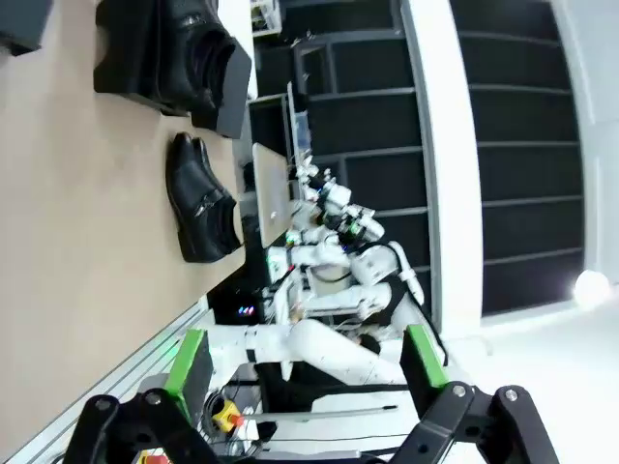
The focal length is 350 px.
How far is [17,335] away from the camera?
0.821 feet

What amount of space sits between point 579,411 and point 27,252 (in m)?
4.19

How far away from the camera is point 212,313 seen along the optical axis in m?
1.13

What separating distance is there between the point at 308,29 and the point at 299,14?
303mm

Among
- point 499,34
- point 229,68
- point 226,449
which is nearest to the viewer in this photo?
point 229,68

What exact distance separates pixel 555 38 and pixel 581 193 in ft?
7.98

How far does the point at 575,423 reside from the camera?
2.38m

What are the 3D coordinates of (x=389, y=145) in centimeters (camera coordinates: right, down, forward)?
(111.3, -126.8, 463.4)

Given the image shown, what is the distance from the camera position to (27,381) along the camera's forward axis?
0.25 m

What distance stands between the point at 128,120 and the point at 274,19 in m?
3.71

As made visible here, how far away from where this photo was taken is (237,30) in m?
1.27

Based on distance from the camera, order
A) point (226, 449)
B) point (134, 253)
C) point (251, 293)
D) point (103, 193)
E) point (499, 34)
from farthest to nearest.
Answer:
point (499, 34)
point (251, 293)
point (226, 449)
point (134, 253)
point (103, 193)

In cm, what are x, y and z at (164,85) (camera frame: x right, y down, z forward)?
(-20.6, -21.8, 44.2)

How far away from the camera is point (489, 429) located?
0.306 feet

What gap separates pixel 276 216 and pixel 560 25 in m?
5.33

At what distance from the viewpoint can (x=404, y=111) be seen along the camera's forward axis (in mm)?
4522

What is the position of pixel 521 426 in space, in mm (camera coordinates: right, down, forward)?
(64, 57, 80)

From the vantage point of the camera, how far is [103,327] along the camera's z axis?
1.311 ft

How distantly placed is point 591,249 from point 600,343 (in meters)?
1.53

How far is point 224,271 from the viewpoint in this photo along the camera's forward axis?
0.93 meters

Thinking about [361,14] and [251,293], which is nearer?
[251,293]

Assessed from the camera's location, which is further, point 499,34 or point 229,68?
point 499,34

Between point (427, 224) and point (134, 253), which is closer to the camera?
point (134, 253)
